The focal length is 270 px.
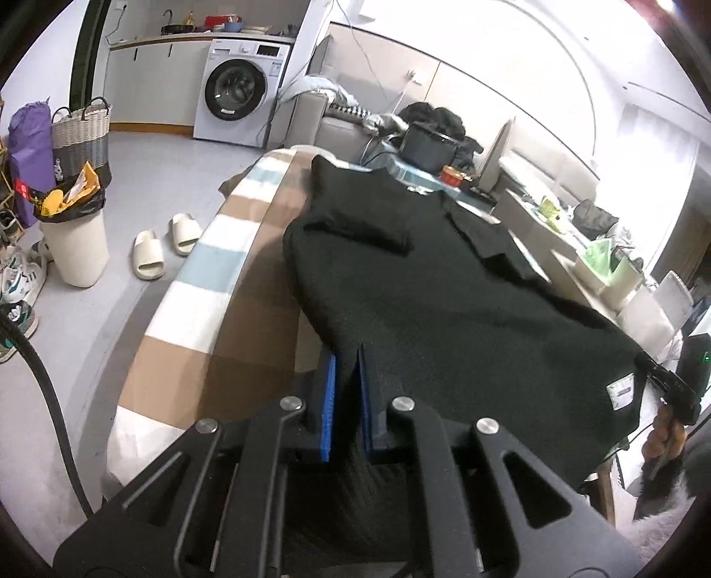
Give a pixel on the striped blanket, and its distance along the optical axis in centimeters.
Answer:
(196, 284), 22.6 centimeters

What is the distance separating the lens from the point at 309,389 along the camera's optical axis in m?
0.086

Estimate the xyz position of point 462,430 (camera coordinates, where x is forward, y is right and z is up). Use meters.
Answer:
(0.068, 0.034, -0.042)

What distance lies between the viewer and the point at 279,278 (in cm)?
26.6

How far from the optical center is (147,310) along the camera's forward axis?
0.715 meters

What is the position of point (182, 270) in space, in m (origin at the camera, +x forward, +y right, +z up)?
(0.233, -0.156, 0.015)

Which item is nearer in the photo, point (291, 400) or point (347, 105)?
point (291, 400)

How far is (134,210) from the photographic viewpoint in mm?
1033

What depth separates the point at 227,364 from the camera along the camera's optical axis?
0.604 ft

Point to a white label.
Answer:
(622, 390)

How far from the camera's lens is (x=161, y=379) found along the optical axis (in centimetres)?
15.5

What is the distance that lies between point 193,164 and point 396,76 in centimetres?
194.8

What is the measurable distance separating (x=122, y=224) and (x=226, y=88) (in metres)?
1.373

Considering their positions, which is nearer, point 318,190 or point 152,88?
point 318,190

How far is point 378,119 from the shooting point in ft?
5.318

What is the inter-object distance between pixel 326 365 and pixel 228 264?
200 mm

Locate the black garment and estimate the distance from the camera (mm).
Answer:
(422, 284), 326 mm

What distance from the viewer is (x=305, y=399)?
0.082 meters

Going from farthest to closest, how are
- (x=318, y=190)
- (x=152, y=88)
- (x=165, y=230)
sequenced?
(x=152, y=88) → (x=165, y=230) → (x=318, y=190)

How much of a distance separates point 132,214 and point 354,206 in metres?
1.221
